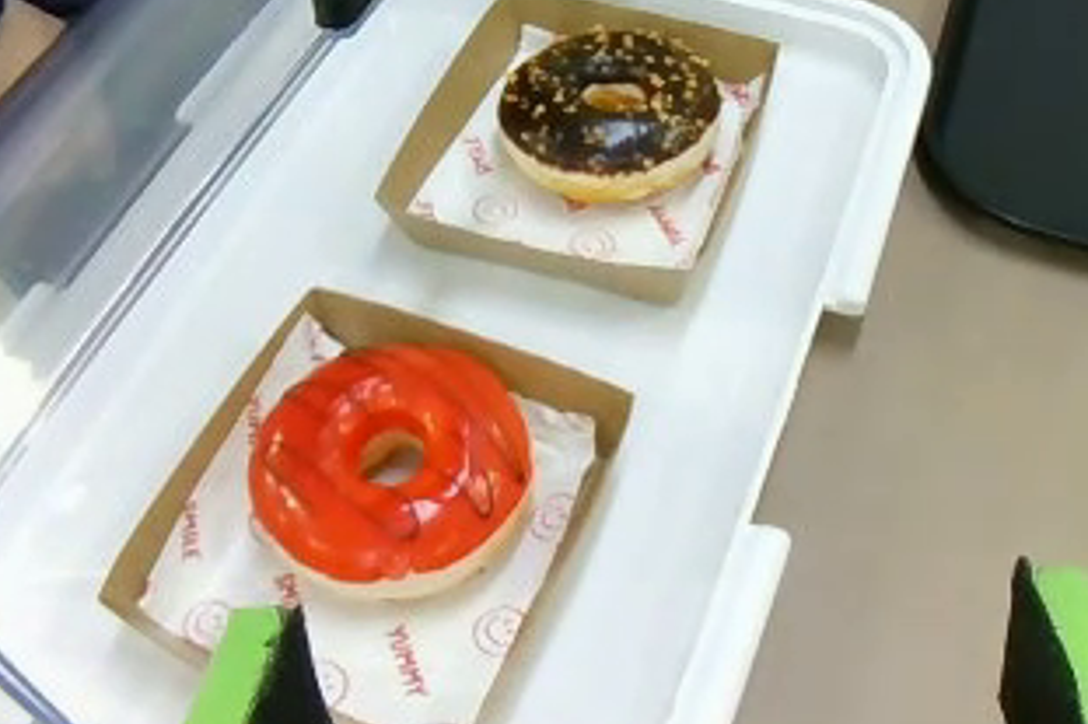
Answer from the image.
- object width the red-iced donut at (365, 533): 9.2 cm
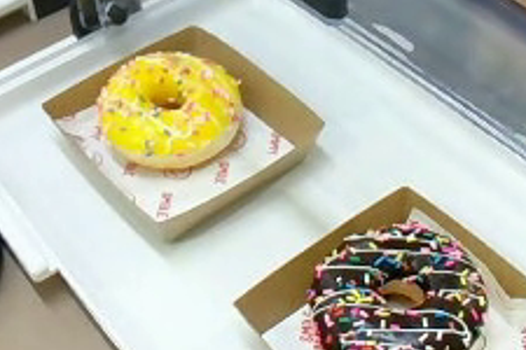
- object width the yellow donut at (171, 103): 8.6 cm
